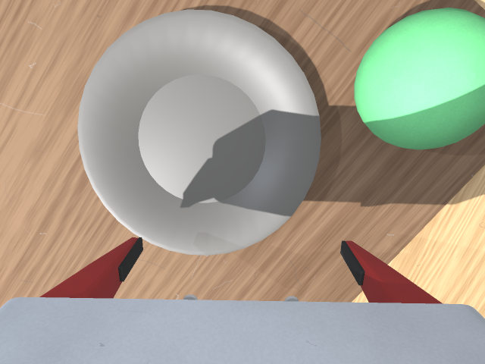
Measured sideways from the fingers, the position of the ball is 0.076 m right.
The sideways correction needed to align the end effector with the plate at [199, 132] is 0.027 m left.
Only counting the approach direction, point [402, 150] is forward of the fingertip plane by 0.044 m.
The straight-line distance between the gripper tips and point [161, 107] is 0.098 m.
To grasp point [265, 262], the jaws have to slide right.
